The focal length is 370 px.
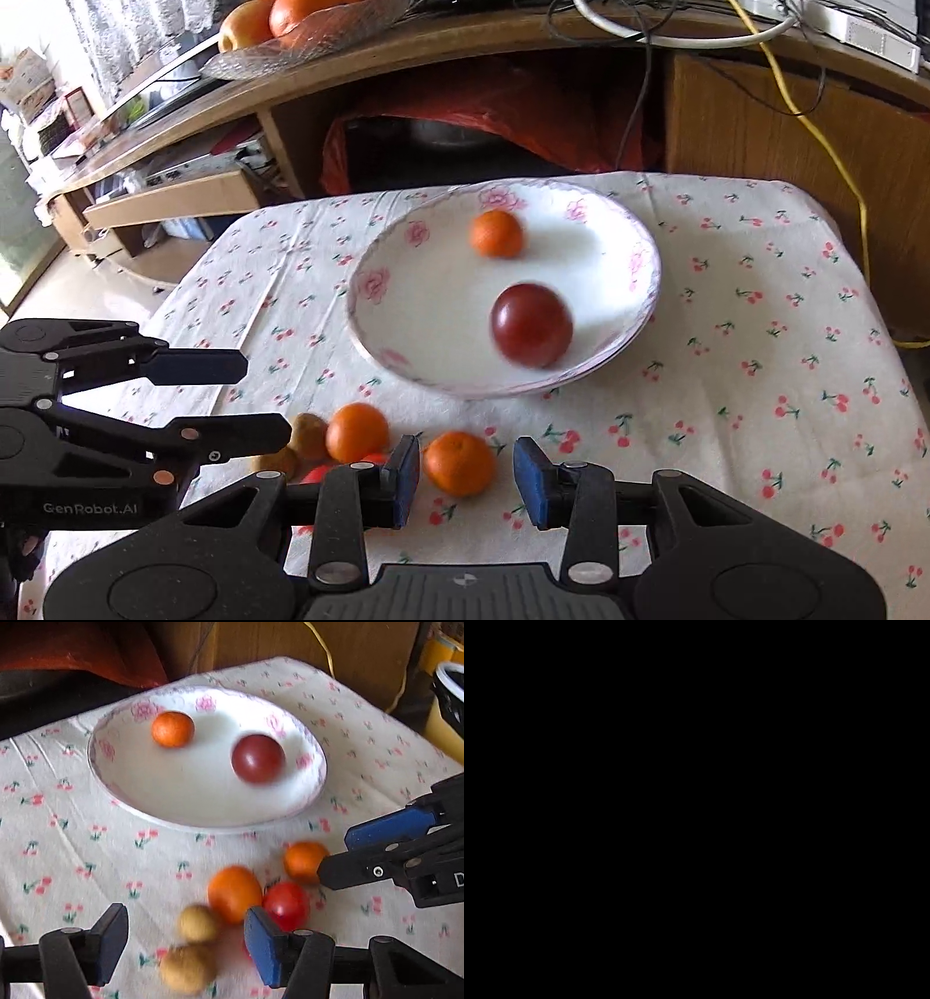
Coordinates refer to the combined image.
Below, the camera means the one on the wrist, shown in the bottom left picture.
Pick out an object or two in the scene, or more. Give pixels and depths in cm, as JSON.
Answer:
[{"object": "red tomato", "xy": [287, 905], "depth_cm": 20.2}, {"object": "dark red fruit", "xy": [257, 758], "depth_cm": 26.8}, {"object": "white flowered bowl", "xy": [304, 800], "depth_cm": 25.1}, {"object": "mandarin", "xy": [305, 861], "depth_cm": 22.6}]

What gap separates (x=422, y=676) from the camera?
909 millimetres

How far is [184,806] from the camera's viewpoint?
26.2 cm

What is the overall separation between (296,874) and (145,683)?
1.034 ft

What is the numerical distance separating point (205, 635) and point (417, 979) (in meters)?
0.432

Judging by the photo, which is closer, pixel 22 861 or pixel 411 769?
pixel 22 861

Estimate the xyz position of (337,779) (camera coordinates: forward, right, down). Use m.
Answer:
(0.320, 0.093, -0.027)

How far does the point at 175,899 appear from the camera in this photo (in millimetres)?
216

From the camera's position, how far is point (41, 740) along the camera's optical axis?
0.291 m

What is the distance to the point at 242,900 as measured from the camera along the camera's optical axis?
0.200 metres

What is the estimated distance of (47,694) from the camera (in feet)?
1.299

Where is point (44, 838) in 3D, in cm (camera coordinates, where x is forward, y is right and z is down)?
(22.8, -12.6, 1.8)

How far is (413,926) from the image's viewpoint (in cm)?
22.3

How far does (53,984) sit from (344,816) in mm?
259

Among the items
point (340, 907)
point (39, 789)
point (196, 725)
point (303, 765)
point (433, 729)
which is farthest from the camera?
point (433, 729)

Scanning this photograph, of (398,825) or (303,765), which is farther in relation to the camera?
(303,765)

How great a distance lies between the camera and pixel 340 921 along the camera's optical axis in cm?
22.1

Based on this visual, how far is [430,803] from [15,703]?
1.409 feet
